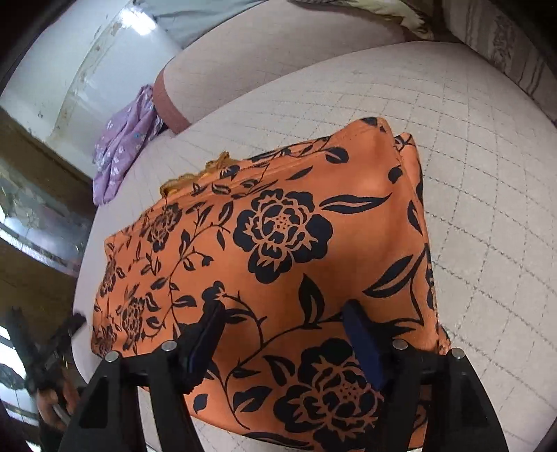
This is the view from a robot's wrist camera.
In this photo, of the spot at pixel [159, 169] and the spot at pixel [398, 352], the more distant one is the spot at pixel [159, 169].
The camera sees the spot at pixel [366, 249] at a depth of 12 centimetres.
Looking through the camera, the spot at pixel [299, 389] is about 11 centimetres away.
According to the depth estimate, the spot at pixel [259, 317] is 13 centimetres from the camera.
